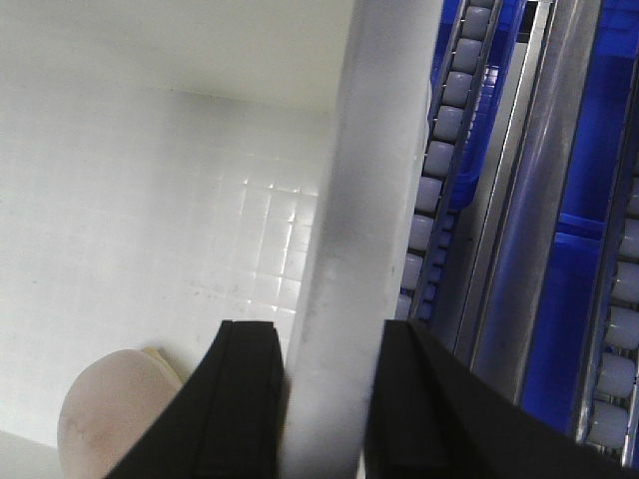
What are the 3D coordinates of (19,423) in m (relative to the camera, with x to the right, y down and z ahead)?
(-0.211, 0.142, 0.348)

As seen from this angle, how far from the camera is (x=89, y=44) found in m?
0.285

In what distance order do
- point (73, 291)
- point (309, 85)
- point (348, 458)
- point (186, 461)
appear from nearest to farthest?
point (186, 461) → point (348, 458) → point (309, 85) → point (73, 291)

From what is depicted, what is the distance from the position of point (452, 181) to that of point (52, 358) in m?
0.322

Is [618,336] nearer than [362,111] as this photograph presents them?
No

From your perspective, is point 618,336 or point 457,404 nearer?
point 457,404

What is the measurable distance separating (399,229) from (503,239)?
0.295m

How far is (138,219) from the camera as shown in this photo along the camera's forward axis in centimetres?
32.2

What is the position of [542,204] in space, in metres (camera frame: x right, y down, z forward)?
(0.172, -0.015, 0.377)

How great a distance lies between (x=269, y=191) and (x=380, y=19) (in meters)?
0.210

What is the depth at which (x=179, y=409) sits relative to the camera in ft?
0.276

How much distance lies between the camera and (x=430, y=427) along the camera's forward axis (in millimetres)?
84

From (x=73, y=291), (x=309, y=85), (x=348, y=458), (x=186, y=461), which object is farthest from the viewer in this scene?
(x=73, y=291)

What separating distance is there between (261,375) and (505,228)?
1.048 ft

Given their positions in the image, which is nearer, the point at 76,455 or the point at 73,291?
the point at 76,455

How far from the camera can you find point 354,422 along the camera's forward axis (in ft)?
0.306

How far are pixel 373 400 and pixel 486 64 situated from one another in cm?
38.1

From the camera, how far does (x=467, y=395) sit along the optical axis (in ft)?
0.278

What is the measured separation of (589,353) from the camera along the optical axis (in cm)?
34.7

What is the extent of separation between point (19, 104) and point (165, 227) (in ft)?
0.533

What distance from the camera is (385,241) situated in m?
0.102

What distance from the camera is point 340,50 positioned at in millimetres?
201

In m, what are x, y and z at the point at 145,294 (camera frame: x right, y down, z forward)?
(-0.111, 0.046, 0.315)
